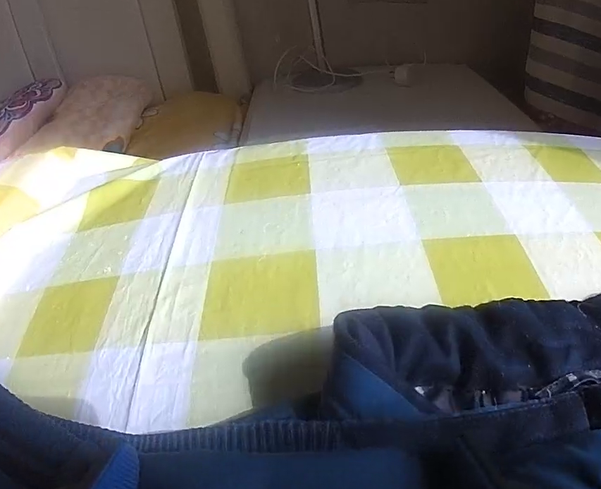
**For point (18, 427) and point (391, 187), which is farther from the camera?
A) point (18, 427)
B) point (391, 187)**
B

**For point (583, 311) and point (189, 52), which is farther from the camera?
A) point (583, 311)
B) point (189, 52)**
B

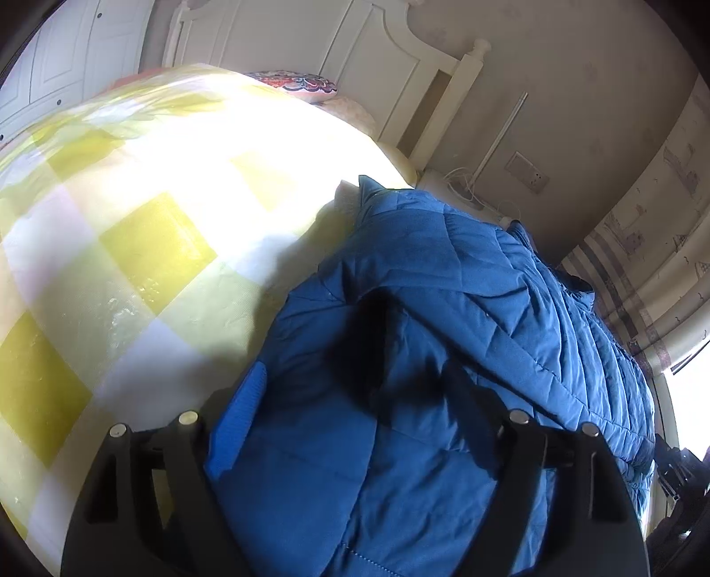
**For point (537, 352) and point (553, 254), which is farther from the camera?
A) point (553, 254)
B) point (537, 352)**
A

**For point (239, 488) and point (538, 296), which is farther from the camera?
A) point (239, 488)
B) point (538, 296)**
B

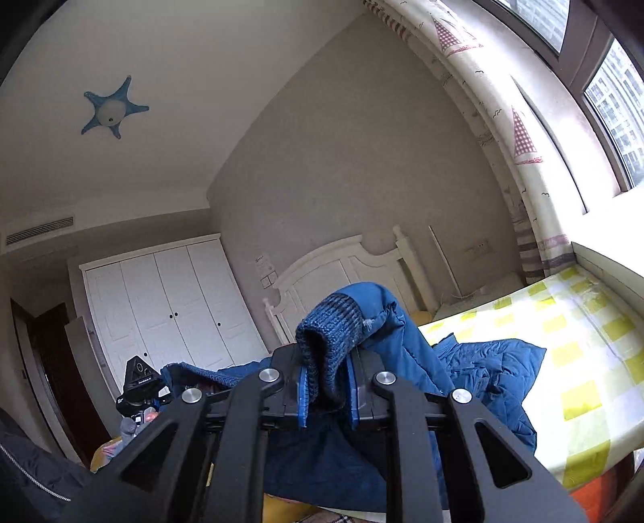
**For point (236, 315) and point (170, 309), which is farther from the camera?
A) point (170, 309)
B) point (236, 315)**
B

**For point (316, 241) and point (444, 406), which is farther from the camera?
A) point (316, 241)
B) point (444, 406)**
A

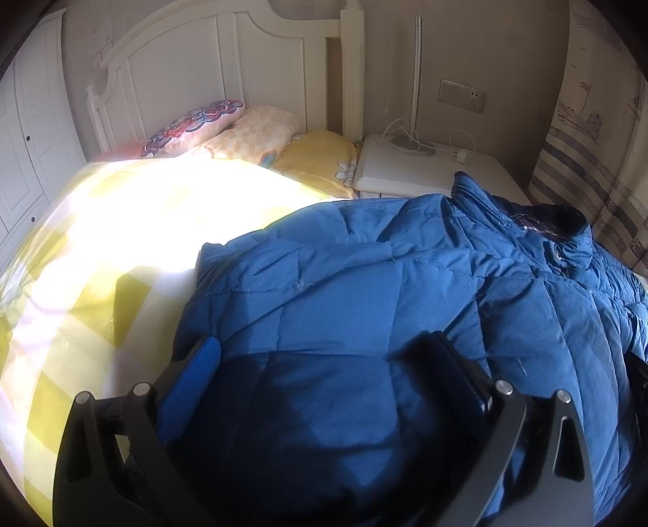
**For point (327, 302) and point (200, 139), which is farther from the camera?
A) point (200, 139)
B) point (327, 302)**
A

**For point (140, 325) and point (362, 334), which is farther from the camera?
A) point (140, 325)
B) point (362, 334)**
A

